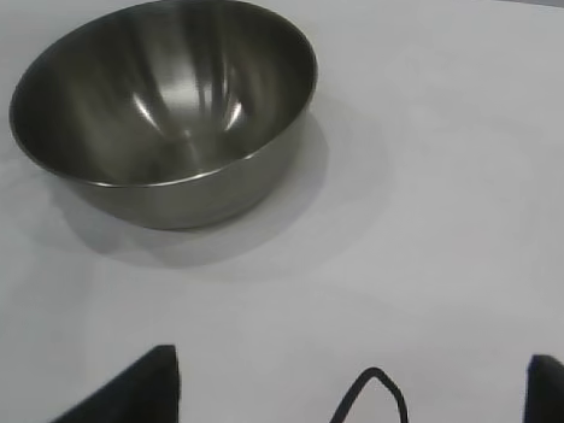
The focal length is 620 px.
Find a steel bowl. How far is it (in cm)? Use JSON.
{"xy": [166, 106], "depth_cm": 52.7}
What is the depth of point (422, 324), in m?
0.410
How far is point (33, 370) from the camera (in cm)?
38.9
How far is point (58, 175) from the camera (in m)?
0.382
